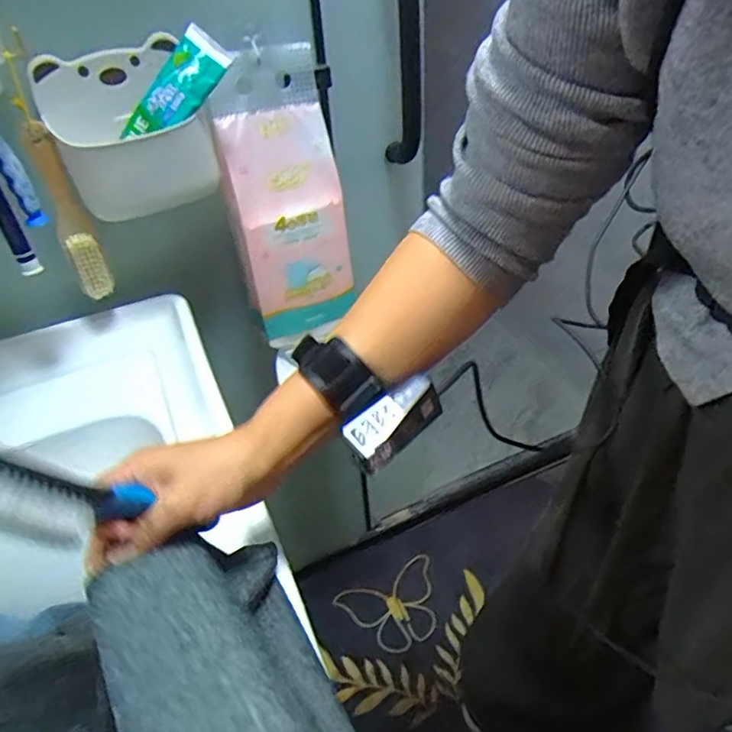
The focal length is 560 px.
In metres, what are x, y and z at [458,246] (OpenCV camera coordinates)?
(0.062, -0.080, 0.370)

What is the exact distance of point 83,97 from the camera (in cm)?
55.0

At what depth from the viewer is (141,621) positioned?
0.311m

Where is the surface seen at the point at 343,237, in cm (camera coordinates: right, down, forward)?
(-2.8, -16.2, 69.8)

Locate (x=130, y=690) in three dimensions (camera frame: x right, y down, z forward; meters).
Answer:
(-0.122, 0.168, 0.288)

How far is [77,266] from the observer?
1.963 ft

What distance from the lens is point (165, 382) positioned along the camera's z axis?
0.724 metres

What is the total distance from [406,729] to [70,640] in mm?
797

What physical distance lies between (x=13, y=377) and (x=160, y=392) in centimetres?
16.5

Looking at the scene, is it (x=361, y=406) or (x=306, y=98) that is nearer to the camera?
(x=361, y=406)

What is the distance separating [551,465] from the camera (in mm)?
1385

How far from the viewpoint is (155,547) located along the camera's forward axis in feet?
1.129

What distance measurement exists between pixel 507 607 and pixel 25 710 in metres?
0.827

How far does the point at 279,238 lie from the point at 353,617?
85.7 centimetres

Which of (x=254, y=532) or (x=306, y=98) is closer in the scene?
(x=254, y=532)

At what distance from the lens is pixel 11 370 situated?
2.052 ft

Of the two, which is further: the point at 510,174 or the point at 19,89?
the point at 19,89

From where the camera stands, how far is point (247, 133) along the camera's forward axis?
0.627 metres

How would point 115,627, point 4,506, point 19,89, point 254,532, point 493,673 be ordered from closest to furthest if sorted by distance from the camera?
point 4,506, point 115,627, point 254,532, point 19,89, point 493,673

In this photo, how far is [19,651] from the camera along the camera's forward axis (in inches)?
16.91

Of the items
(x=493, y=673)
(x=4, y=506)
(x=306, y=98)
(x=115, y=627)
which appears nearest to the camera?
(x=4, y=506)

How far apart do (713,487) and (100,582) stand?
45.3cm

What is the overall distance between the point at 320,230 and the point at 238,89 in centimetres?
17.5
